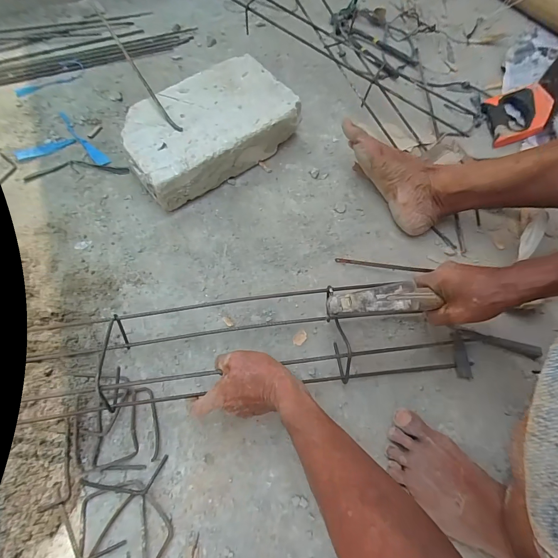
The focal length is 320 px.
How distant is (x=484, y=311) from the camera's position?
1.219 ft

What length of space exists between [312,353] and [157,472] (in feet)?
0.842

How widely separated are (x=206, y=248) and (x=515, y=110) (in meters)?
0.716

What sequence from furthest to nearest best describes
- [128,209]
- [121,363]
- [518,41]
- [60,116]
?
[518,41] > [60,116] > [128,209] > [121,363]

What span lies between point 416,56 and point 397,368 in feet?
2.477

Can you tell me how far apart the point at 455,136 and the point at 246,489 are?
0.753 metres

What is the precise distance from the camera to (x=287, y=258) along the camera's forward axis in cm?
55.0

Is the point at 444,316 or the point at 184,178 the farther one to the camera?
the point at 184,178

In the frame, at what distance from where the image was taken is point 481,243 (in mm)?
568

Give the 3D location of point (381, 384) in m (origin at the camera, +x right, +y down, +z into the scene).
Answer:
(0.147, 0.151, 0.465)

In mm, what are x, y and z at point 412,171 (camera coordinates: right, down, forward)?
(218, -176, 531)

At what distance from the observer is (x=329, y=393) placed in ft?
1.518

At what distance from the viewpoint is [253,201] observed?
595 mm

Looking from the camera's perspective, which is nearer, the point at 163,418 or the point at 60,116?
the point at 163,418

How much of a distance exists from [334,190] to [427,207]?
170 millimetres

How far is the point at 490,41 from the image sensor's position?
80.4 centimetres

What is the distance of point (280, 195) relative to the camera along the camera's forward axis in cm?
60.6

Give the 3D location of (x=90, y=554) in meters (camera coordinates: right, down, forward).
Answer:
(-0.220, 0.321, 0.377)

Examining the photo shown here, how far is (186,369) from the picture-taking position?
18.62 inches

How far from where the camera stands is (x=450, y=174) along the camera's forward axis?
0.518 metres

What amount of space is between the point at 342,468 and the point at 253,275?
1.064ft

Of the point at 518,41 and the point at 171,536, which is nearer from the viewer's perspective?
the point at 171,536

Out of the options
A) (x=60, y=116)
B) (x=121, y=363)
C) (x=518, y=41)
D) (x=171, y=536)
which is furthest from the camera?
(x=518, y=41)
